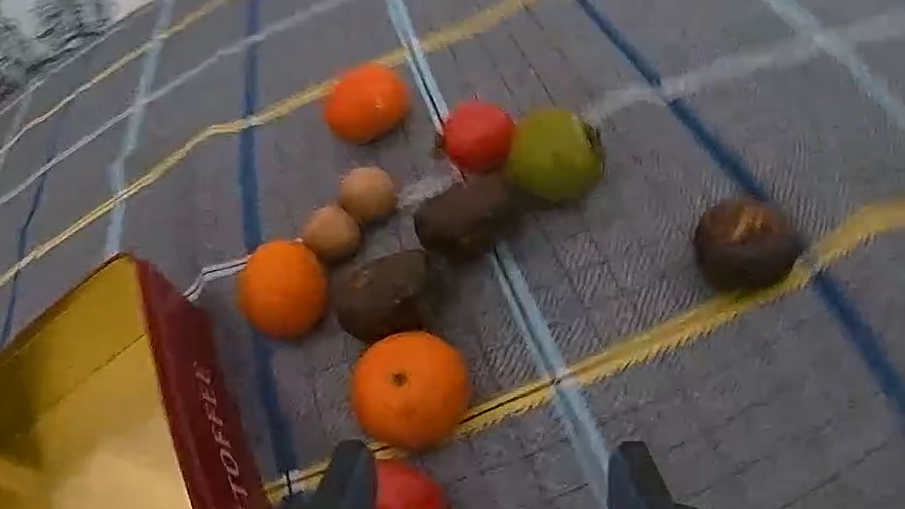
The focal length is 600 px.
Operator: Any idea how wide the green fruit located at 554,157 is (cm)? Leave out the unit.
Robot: 3.5
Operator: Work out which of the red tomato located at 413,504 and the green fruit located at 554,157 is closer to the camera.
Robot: red tomato
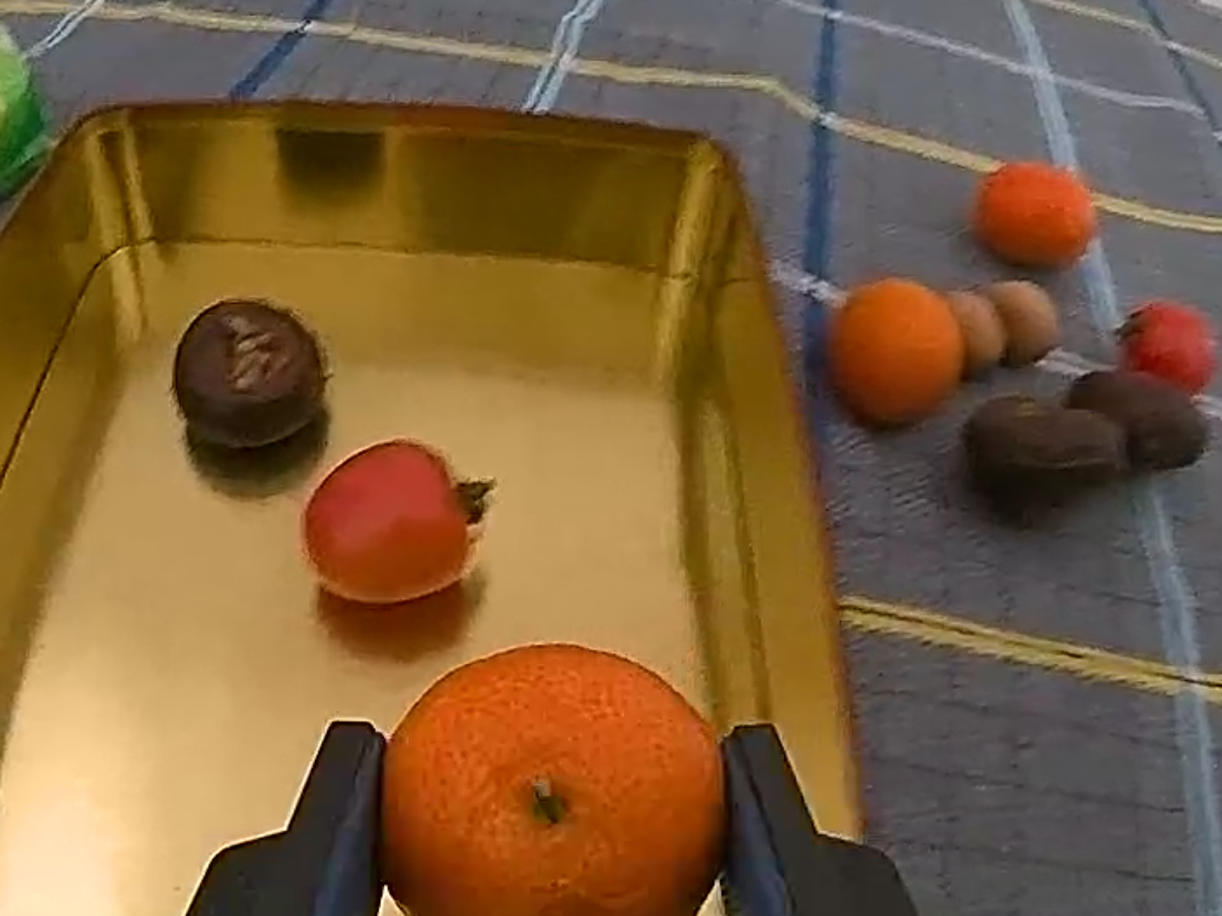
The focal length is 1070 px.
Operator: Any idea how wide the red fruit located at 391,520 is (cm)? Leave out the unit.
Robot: 3.3
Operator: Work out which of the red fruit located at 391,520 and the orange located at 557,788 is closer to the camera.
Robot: orange
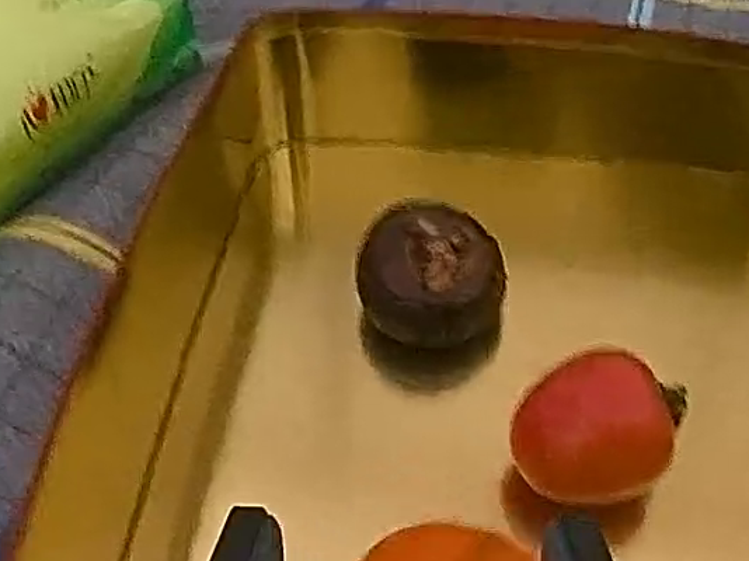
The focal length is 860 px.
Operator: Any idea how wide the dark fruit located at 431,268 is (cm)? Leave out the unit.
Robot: 3.6
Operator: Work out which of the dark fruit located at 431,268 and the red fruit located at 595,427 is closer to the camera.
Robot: red fruit
